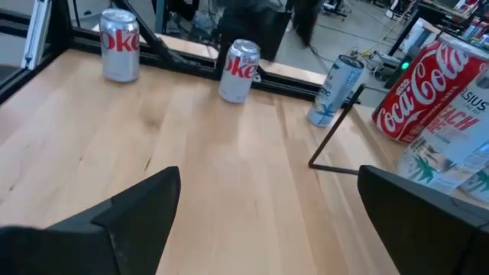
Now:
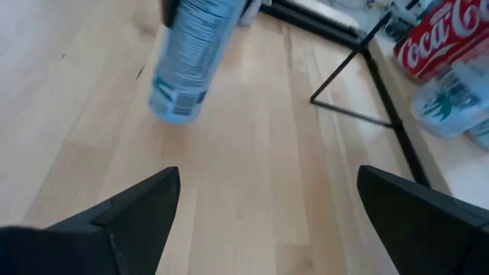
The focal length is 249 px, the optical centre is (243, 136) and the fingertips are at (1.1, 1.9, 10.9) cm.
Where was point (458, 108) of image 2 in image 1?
[437, 171]
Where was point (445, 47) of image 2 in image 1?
[415, 114]
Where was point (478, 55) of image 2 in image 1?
[440, 125]
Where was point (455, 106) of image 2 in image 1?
[434, 170]
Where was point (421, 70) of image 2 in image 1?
[400, 134]
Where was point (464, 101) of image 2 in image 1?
[441, 165]
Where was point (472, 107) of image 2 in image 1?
[450, 169]
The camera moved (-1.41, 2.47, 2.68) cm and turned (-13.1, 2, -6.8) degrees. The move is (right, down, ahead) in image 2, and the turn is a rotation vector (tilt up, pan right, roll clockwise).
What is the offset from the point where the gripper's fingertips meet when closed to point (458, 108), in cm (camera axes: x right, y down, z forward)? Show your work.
In image 1: (437, 171)
Lens distortion: small
With the camera's turn undone = (437, 171) rotated by (13.1, -2, 6.8) degrees = (419, 135)
Disparity in x = 419 − 458 = -39 px
Pixels from centre = 419 − 243 = 176 px
Depth = (focal length × move right − pixels from centre × move ahead) ÷ disparity = (249 × (-1.41) − 176 × 2.68) ÷ (-39) = (-351.09 − 471.68) ÷ (-39) = -822.77 ÷ (-39) = 21.1 cm
Right of the camera ≈ 18.5 cm
Down from the camera ≈ -2.5 cm
From the fingertips = (right, down, depth) − fingertips = (18.5, -2.5, 21.1) − (1.1, 1.9, 10.9) = (17.4, -4.4, 10.2) cm
Is that point where the fingertips would close? no
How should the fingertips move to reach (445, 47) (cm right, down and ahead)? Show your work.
In image 1: (415, 114)
Lens distortion: small
With the camera's turn undone = (415, 114) rotated by (13.1, -2, 6.8) degrees = (413, 77)
Disparity in x = 413 − 445 = -32 px
Pixels from centre = 413 − 243 = 170 px
Depth = (focal length × move right − pixels from centre × move ahead) ÷ disparity = (249 × (-1.41) − 170 × 2.68) ÷ (-32) = (-351.09 − 455.6) ÷ (-32) = -806.69 ÷ (-32) = 25.2 cm
Right of the camera ≈ 20.8 cm
Down from the camera ≈ -9.1 cm
From the fingertips = (right, down, depth) − fingertips = (20.8, -9.1, 25.2) − (1.1, 1.9, 10.9) = (19.7, -11.0, 14.3) cm
Is that point where the fingertips would close? no
